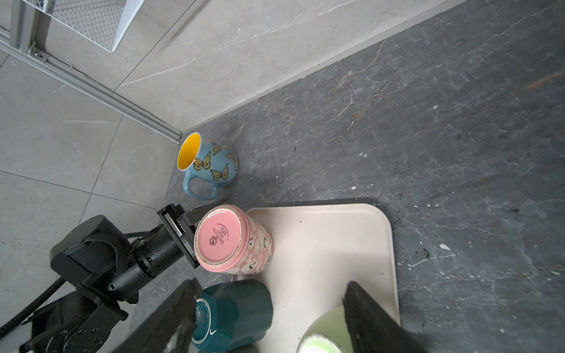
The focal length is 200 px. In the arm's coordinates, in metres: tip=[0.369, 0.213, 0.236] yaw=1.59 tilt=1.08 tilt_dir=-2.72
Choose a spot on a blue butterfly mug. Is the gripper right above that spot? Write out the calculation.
Blue butterfly mug: at (204, 161)
Spot straight below the gripper: (368, 286)
Error right in the picture ≈ -0.254 m
Error up in the picture ≈ 0.222 m
Picture right, in the arm's axes = (cos(yaw), sin(yaw)) = (cos(1.59), sin(1.59)) = (-0.019, 1.000)
Picture up, in the arm's axes = (-sin(yaw), cos(yaw)) = (-1.000, -0.019)
Move = error right · picture right + error up · picture up = -0.254 · (-0.019, 1.000) + 0.222 · (-1.000, -0.019) = (-0.217, -0.258) m
New position = tip + move = (0.369, 0.213) + (-0.217, -0.258) = (0.152, -0.045) m
Length of the move = √((-0.217)² + (-0.258)²) = 0.337 m
Lined up (within 0.02 m)? 0.337 ≥ 0.02, so no
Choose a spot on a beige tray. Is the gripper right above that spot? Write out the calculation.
Beige tray: at (332, 241)
Spot straight below the gripper: (368, 286)
Error right in the picture ≈ -0.038 m
Error up in the picture ≈ 0.056 m
Picture right, in the arm's axes = (cos(yaw), sin(yaw)) = (cos(1.59), sin(1.59)) = (-0.019, 1.000)
Picture up, in the arm's axes = (-sin(yaw), cos(yaw)) = (-1.000, -0.019)
Move = error right · picture right + error up · picture up = -0.038 · (-0.019, 1.000) + 0.056 · (-1.000, -0.019) = (-0.055, -0.039) m
New position = tip + move = (0.369, 0.213) + (-0.055, -0.039) = (0.314, 0.174) m
Length of the move = √((-0.055)² + (-0.039)²) = 0.067 m
Lined up (within 0.02 m)? 0.067 ≥ 0.02, so no
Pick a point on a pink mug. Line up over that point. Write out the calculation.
Pink mug: at (234, 245)
Spot straight below the gripper: (368, 286)
Error right in the picture ≈ -0.138 m
Error up in the picture ≈ 0.048 m
Picture right, in the arm's axes = (cos(yaw), sin(yaw)) = (cos(1.59), sin(1.59)) = (-0.019, 1.000)
Picture up, in the arm's axes = (-sin(yaw), cos(yaw)) = (-1.000, -0.019)
Move = error right · picture right + error up · picture up = -0.138 · (-0.019, 1.000) + 0.048 · (-1.000, -0.019) = (-0.045, -0.139) m
New position = tip + move = (0.369, 0.213) + (-0.045, -0.139) = (0.324, 0.074) m
Length of the move = √((-0.045)² + (-0.139)²) = 0.146 m
Lined up to begin with (within 0.02 m)? 0.146 ≥ 0.02, so no
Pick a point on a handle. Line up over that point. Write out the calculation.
Handle: at (189, 177)
Spot straight below the gripper: (368, 286)
Error right in the picture ≈ -0.294 m
Error up in the picture ≈ 0.197 m
Picture right, in the arm's axes = (cos(yaw), sin(yaw)) = (cos(1.59), sin(1.59)) = (-0.019, 1.000)
Picture up, in the arm's axes = (-sin(yaw), cos(yaw)) = (-1.000, -0.019)
Move = error right · picture right + error up · picture up = -0.294 · (-0.019, 1.000) + 0.197 · (-1.000, -0.019) = (-0.191, -0.298) m
New position = tip + move = (0.369, 0.213) + (-0.191, -0.298) = (0.178, -0.085) m
Length of the move = √((-0.191)² + (-0.298)²) = 0.354 m
Lined up to begin with (within 0.02 m)? 0.354 ≥ 0.02, so no
